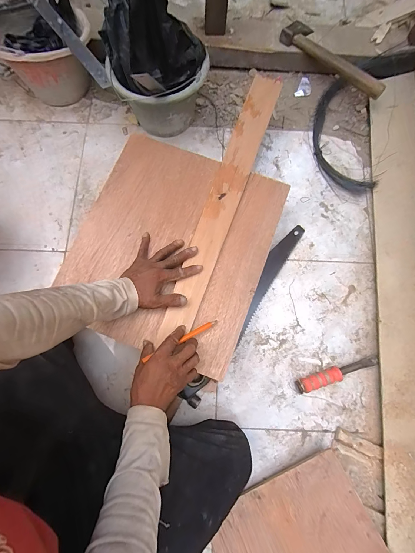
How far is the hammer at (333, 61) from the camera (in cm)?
78.2
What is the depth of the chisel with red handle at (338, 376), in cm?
62.5
